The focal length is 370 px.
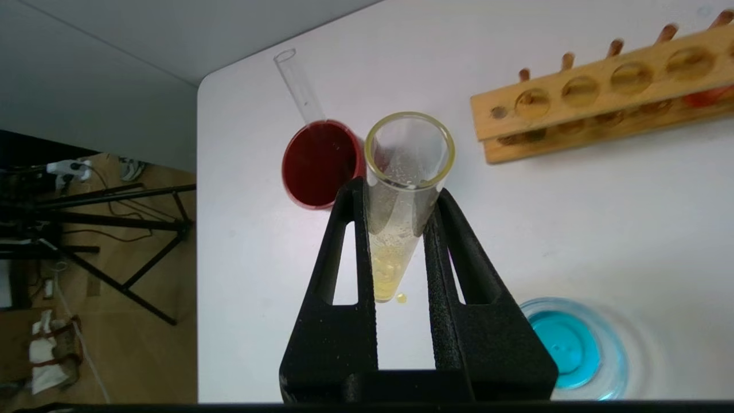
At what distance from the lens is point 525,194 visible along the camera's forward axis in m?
0.340

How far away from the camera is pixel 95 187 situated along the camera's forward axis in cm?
197.2

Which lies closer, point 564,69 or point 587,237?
point 564,69

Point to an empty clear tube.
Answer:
(298, 86)

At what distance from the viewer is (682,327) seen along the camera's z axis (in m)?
0.277

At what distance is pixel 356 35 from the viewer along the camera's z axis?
448mm

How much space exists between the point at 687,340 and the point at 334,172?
1.086ft

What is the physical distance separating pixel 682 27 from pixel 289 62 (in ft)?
1.336

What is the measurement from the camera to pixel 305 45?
1.578ft

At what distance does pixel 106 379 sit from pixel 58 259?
80.4 centimetres

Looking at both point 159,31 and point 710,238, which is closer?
point 710,238

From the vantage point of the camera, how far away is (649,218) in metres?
0.296

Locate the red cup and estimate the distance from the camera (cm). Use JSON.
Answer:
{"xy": [321, 164], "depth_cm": 38.6}

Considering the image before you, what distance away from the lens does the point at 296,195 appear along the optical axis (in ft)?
1.116

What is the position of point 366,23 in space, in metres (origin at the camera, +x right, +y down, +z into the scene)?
(0.004, -0.217, 0.444)

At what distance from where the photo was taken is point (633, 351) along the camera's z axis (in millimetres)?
287

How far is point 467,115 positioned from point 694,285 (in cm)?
23.1

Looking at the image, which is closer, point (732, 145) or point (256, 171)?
point (732, 145)

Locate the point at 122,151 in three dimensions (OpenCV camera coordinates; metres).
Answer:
(-0.555, -0.121, 0.845)
